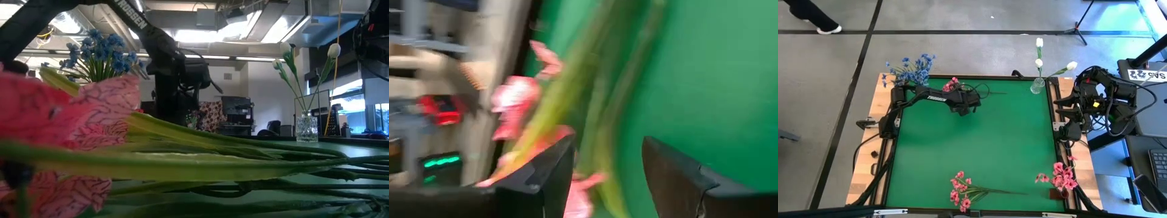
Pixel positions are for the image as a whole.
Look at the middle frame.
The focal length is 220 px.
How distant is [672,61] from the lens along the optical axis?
0.100 meters

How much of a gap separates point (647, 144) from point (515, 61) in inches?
5.56

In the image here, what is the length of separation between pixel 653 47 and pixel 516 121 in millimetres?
100

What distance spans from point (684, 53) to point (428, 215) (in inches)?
4.06

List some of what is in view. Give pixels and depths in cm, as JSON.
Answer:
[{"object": "pink spray", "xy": [524, 113], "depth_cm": 14.8}]

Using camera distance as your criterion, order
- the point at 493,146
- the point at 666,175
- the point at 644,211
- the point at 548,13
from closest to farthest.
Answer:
the point at 666,175 < the point at 644,211 < the point at 548,13 < the point at 493,146

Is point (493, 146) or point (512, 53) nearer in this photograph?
point (512, 53)

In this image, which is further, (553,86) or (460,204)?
(553,86)

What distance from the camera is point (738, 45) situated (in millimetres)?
82

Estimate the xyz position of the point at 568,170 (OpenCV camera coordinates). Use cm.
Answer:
(-0.5, 2.0, 7.0)

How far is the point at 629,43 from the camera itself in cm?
11.4

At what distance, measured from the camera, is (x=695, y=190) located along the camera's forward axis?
2.22 inches

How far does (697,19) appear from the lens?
92mm

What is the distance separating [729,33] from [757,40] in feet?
0.033

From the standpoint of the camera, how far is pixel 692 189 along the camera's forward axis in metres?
0.057

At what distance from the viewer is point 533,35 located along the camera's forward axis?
182 mm

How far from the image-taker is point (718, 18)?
0.284 ft

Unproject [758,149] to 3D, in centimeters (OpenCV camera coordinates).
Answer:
(6.5, 1.5, 7.8)
